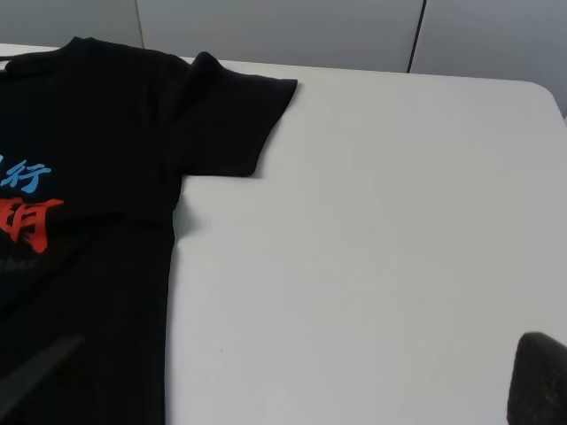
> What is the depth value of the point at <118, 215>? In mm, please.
Roughly 467 millimeters from the viewpoint.
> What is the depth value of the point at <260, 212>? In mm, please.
Roughly 483 millimeters from the viewpoint.
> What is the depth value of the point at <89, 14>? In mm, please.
Roughly 699 millimeters from the viewpoint.
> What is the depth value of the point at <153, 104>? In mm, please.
Roughly 568 millimeters from the viewpoint.
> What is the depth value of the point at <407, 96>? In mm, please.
Roughly 603 millimeters from the viewpoint.
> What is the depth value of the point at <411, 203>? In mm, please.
Roughly 501 millimeters from the viewpoint.
